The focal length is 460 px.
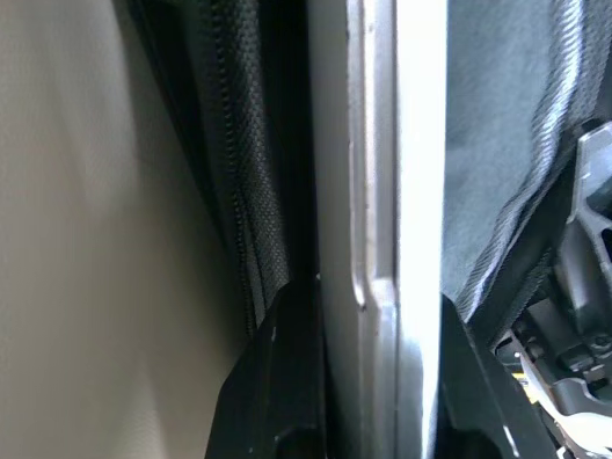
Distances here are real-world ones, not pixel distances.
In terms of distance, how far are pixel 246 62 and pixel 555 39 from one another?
6.1 centimetres

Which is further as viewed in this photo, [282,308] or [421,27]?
[282,308]

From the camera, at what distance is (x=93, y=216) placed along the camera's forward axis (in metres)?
0.08

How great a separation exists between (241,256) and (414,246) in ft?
0.15

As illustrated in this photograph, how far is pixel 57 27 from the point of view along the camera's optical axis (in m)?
0.07

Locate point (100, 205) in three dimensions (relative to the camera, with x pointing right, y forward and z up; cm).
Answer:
(-3.8, 8.4, 0.4)

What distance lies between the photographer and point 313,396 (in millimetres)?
59

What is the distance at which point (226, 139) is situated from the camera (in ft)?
0.25

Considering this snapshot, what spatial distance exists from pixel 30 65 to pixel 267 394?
0.06m

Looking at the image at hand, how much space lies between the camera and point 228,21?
6.6 cm

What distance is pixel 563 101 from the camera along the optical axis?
0.09 metres

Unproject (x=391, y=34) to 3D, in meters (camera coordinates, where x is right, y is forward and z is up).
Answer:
(0.010, 0.053, 0.023)

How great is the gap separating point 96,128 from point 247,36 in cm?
3.4

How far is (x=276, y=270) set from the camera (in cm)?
9.2

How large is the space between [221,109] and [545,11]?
0.06 metres

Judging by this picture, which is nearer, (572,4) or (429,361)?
(429,361)

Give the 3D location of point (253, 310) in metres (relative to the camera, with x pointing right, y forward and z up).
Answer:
(-0.012, 0.103, -0.018)

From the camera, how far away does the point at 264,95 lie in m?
0.07

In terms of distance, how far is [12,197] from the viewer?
0.07 m

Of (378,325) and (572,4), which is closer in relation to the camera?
(378,325)
